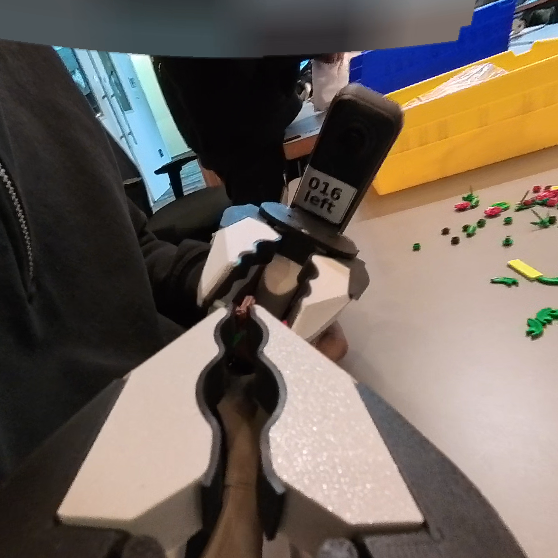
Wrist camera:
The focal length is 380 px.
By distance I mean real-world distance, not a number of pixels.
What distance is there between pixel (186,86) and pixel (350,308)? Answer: Estimated: 75.5 cm.
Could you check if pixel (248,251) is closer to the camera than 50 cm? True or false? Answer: true
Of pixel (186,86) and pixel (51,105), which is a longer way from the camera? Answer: The farther one is pixel (186,86).
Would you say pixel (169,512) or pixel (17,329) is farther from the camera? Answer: Pixel (17,329) is the farther one.
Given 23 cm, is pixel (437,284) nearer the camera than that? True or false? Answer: false
